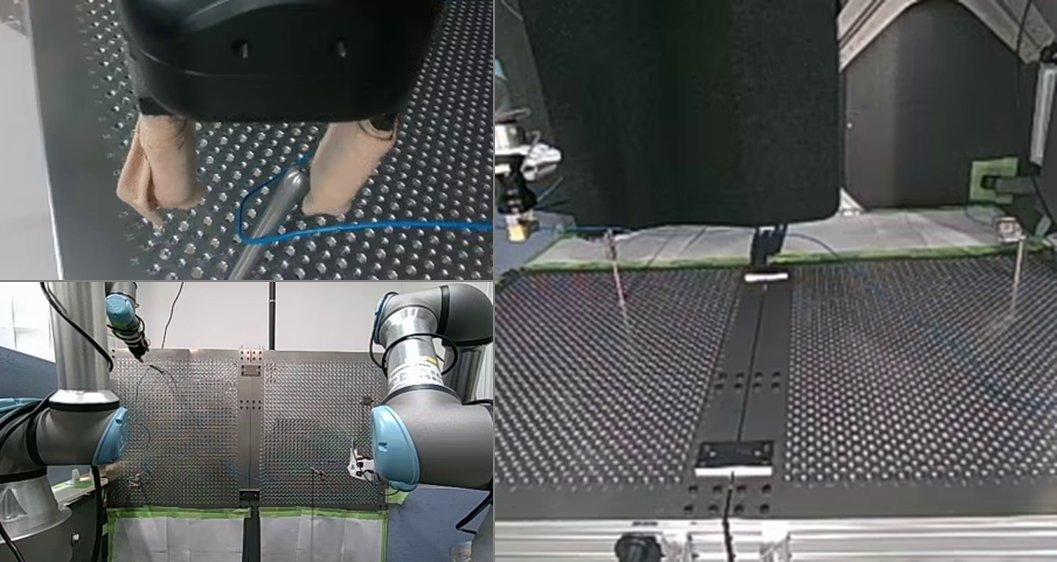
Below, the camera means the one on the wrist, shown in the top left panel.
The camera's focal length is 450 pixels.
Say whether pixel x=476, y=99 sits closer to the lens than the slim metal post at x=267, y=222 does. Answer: No
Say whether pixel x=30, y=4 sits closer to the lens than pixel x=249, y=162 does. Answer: No
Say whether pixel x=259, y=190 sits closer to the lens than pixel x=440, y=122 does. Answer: Yes
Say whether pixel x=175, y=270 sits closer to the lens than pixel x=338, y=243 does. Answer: Yes
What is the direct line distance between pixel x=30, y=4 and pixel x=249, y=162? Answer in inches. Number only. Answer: 11.4
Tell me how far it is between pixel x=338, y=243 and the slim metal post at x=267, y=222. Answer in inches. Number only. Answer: 6.3
